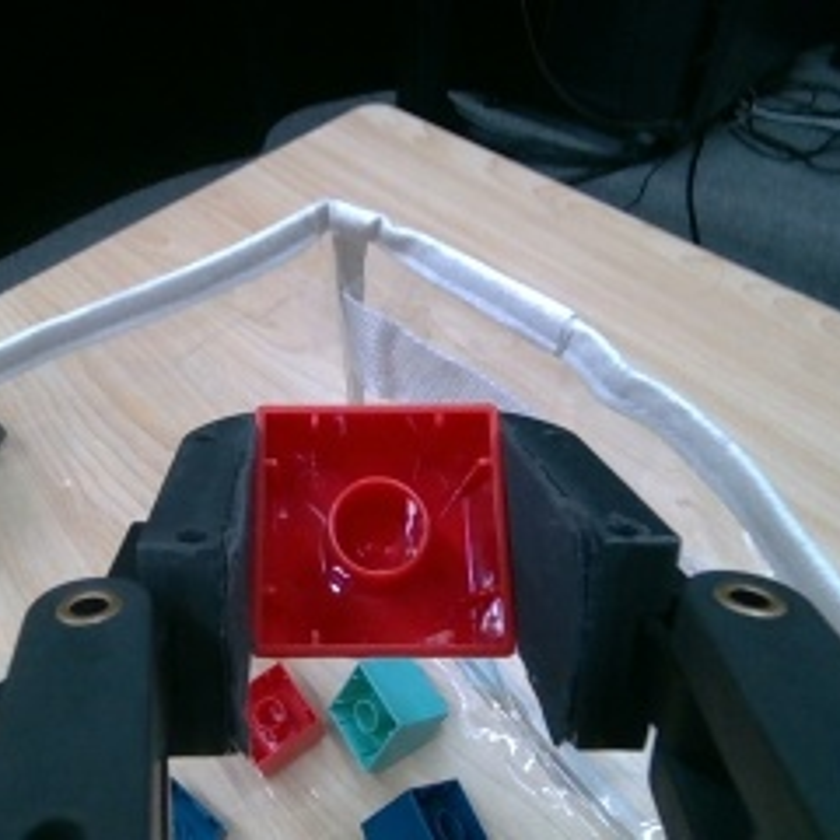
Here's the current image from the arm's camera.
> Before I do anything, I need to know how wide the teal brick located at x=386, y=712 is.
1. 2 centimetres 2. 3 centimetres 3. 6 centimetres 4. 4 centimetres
4. 4 centimetres
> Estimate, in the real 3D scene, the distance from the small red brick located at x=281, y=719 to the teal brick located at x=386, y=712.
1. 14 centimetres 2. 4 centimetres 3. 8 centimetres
2. 4 centimetres
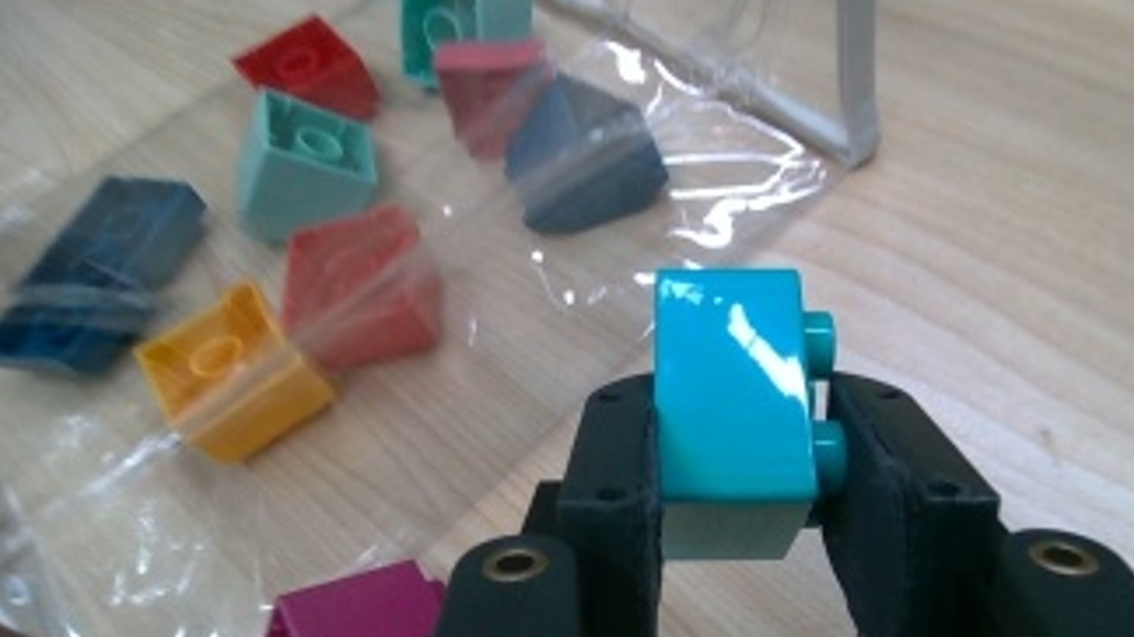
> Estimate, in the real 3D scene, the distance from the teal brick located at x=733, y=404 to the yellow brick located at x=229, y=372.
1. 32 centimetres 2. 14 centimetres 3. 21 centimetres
2. 14 centimetres
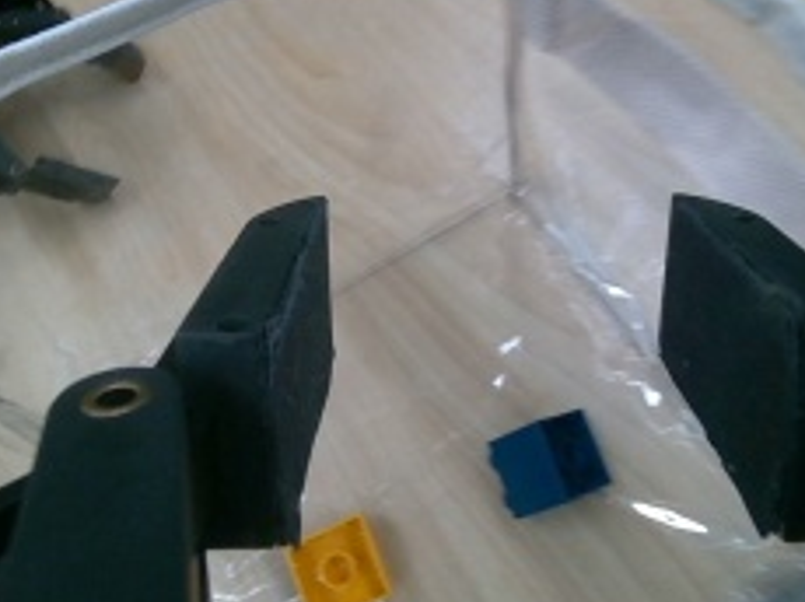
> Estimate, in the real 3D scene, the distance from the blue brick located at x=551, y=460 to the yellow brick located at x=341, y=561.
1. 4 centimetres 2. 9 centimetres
2. 9 centimetres
